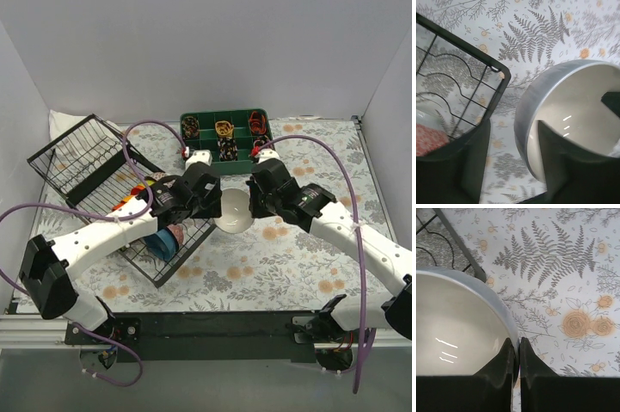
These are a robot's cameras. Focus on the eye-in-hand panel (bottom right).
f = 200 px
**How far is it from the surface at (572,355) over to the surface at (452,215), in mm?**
296

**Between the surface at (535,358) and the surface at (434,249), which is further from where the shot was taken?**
surface at (434,249)

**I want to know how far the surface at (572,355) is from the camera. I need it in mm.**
310

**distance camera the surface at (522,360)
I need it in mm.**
97

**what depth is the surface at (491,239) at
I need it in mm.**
312

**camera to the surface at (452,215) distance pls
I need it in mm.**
317

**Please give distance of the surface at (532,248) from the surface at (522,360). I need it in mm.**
242

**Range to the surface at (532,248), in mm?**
305

